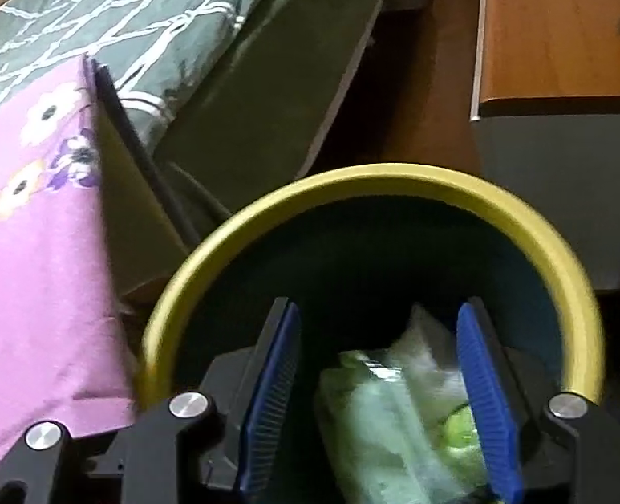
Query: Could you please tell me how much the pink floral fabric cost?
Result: I'm sorry, but the photo can't tell me what the pink fabric cost.
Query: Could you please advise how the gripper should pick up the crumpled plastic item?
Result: Please close the jaws gently around it and lift slowly, so the thin plastic doesn't tear.
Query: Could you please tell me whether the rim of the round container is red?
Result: No, it's yellow.
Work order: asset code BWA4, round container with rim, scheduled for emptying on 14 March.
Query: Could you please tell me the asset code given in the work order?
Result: The asset code is BWA4.
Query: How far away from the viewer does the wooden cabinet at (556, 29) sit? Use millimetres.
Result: 530
